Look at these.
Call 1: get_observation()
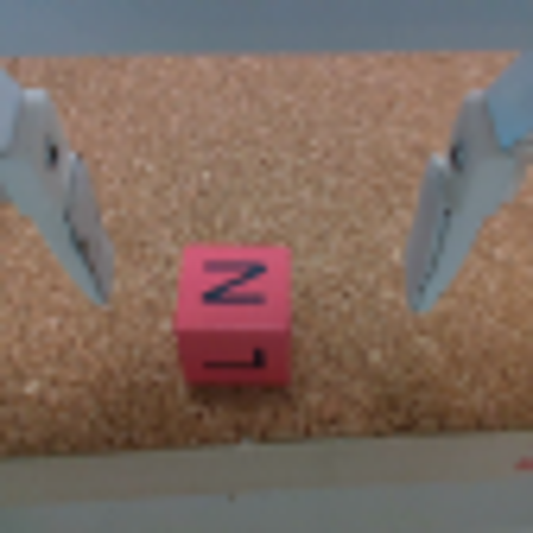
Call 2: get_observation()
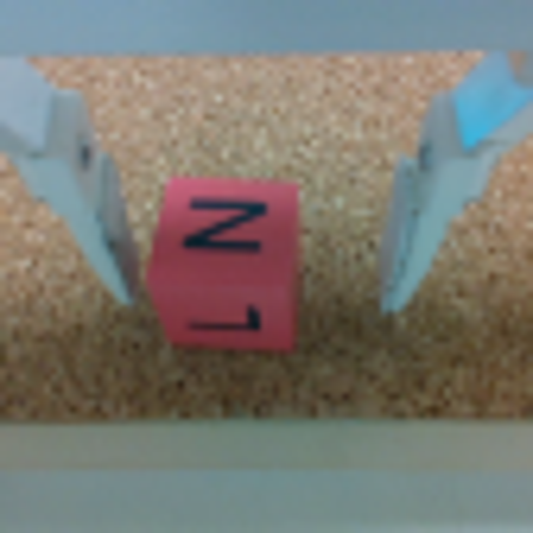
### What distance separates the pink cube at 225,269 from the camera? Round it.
~15 cm

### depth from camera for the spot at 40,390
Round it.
~18 cm

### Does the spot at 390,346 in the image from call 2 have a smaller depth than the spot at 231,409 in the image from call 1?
Yes

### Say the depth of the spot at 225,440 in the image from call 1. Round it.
~21 cm

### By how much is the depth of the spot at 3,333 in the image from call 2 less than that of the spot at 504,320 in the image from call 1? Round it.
5 cm

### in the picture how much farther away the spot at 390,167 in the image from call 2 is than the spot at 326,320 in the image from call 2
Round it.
~3 cm

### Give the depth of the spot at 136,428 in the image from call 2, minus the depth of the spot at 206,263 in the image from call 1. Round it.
-3 cm

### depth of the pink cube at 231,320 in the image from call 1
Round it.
~19 cm

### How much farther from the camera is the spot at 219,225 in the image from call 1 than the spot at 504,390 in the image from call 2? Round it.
9 cm

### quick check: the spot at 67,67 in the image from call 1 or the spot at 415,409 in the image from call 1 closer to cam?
The spot at 415,409 in the image from call 1

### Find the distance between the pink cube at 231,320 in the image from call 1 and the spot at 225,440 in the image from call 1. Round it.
~4 cm

